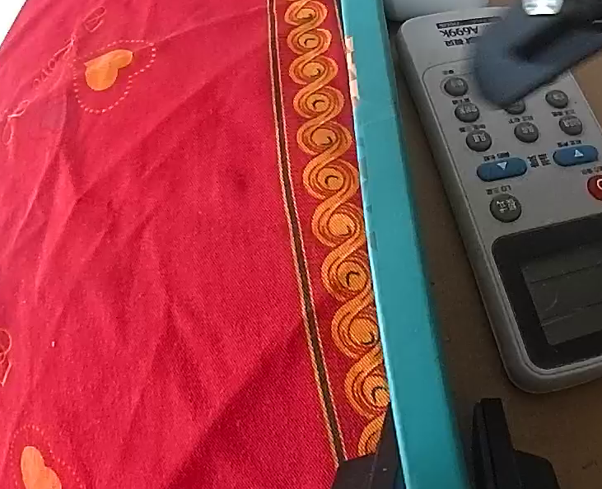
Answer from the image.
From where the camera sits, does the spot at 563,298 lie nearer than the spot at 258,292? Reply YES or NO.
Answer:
YES.
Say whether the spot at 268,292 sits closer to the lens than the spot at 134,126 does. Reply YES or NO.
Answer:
YES.
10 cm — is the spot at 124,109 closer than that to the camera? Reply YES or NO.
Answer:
NO.
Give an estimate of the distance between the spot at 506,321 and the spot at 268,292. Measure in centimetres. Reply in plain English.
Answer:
As the crow flies, the spot at 506,321 to the spot at 268,292 is 7.3 cm.
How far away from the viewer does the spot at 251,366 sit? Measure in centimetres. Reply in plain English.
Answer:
The range from the camera to the spot at 251,366 is 14.7 cm.
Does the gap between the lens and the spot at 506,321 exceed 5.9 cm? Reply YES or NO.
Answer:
YES.
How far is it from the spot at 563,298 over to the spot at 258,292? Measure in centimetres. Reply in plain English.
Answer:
The actual distance between the spot at 563,298 and the spot at 258,292 is close to 9.5 cm.
